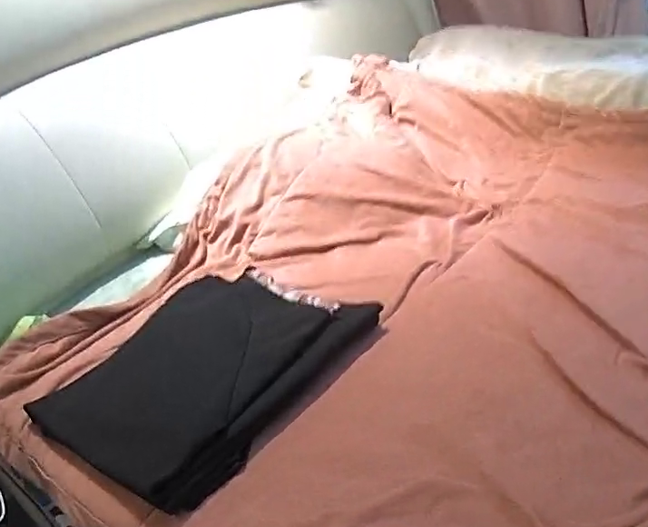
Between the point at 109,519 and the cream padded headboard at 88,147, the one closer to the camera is the point at 109,519.
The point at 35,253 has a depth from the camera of 0.935 m.
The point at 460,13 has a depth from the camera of 1.528 m.
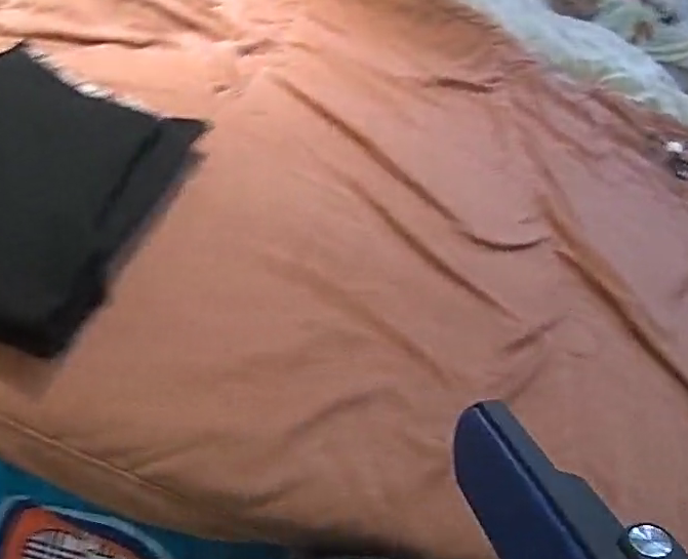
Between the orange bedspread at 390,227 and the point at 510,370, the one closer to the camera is the point at 510,370.
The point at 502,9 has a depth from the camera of 1.211 m.
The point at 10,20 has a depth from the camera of 0.596 m.
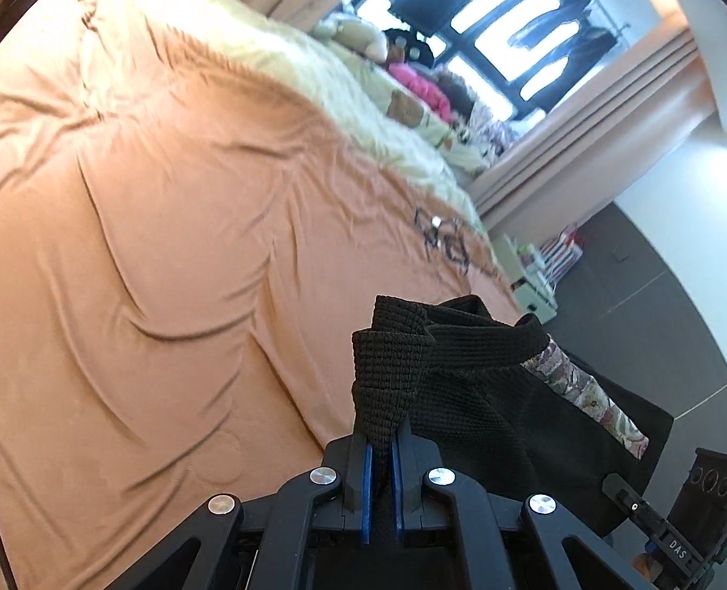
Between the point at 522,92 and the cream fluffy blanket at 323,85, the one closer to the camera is the cream fluffy blanket at 323,85.
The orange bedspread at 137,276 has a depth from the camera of 0.286 m.
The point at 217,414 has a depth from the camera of 0.272 m.
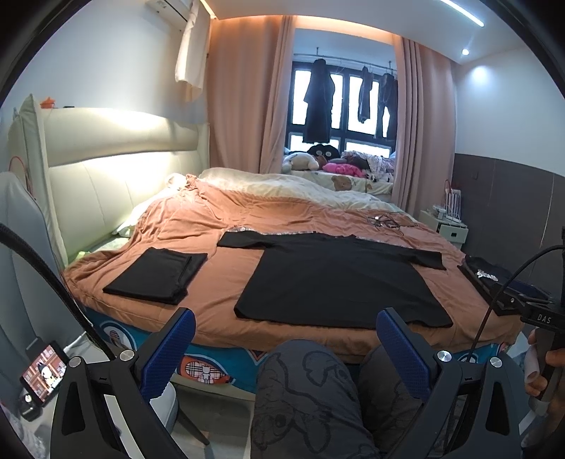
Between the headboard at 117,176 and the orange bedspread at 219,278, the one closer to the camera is the orange bedspread.
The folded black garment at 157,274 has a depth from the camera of 0.539 m.
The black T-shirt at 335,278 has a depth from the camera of 0.604 m.
